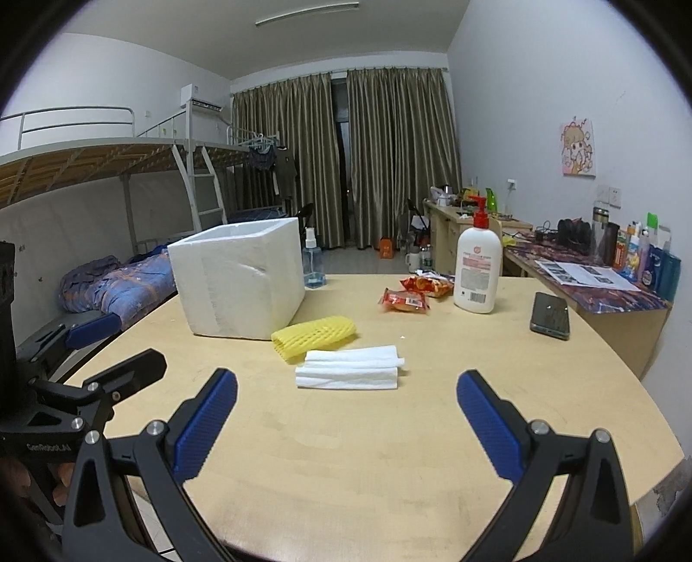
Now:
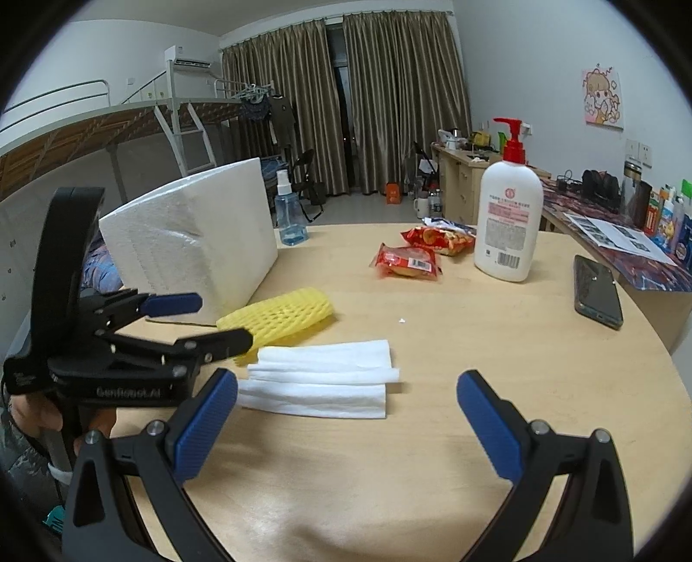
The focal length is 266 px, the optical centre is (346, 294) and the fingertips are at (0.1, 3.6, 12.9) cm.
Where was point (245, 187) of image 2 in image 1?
[291, 238]
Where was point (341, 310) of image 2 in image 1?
[359, 331]
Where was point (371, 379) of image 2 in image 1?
[387, 364]
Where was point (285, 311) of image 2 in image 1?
[325, 328]
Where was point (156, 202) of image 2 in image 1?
[236, 242]
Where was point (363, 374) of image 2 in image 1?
[382, 361]
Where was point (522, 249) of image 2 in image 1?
[487, 289]
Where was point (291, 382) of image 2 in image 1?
[334, 367]
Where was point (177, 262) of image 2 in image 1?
[246, 289]
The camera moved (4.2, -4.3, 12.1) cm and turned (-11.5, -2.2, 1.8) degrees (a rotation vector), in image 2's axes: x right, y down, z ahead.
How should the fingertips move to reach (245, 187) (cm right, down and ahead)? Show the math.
Same point in image 1: (291, 238)
Lens distortion: too large to triangulate
Depth by eye ≈ 29.1 cm
Right of the camera ≈ -12.4 cm
Down from the camera ≈ -13.1 cm
Offset = (right, down, depth) - fingertips = (-12.4, -13.1, 29.1) - (0.1, 3.6, 12.9) = (-12.5, -16.7, 16.2) cm
Between the fingers? no
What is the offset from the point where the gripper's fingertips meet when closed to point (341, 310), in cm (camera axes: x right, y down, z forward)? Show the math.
Same point in image 1: (359, 331)
Lens distortion: small
Corrected for the turn = (359, 331) rotated by (11.5, 2.2, -1.8) degrees = (369, 277)
Shift in y = 277 - 310 = -33 px
Pixels from centre = 277 - 294 = -17 px
Depth = (focal length × move down - pixels from centre × move ahead) / shift = (266 × (-4.3) - (-17) × 12.1) / (-33) = (-1143.8 - (-205.7)) / (-33) = -938.1 / (-33) = 28.4 cm
Right of the camera = (x - centre x) × depth / focal length = (341 - 346) × 28.4 / 266 = -0.5 cm
Down from the camera = (y - centre y) × depth / focal length = (310 - 294) × 28.4 / 266 = 1.7 cm
Offset = (right, down, depth) - fingertips = (-0.5, 1.7, 28.4) - (0.1, 3.6, 12.9) = (-0.6, -1.9, 15.5) cm
Between the fingers? no
